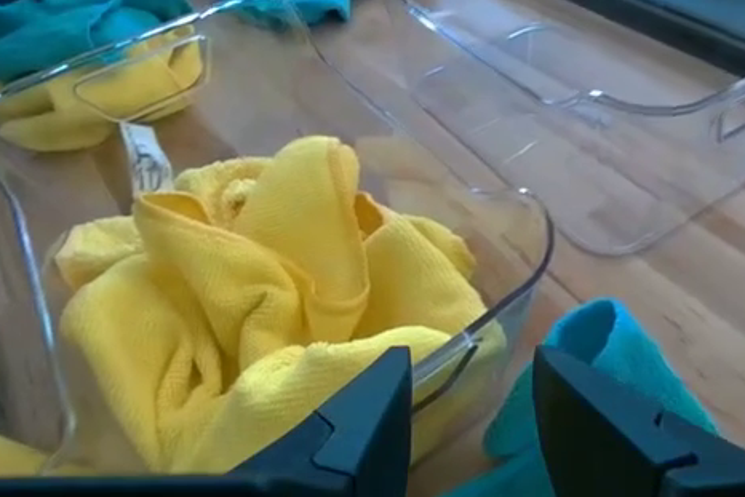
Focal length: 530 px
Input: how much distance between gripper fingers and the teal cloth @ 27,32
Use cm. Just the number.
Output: 44.9
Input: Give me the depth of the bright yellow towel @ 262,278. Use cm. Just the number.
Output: 22.3
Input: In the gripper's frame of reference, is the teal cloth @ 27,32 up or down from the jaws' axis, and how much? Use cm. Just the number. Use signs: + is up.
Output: 9.3
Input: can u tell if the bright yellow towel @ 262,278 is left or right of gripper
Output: left
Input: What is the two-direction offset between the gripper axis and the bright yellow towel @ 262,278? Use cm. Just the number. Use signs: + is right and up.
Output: -8.2, -2.1
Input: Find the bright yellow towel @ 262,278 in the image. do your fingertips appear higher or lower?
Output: lower
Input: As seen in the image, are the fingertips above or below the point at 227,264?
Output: below
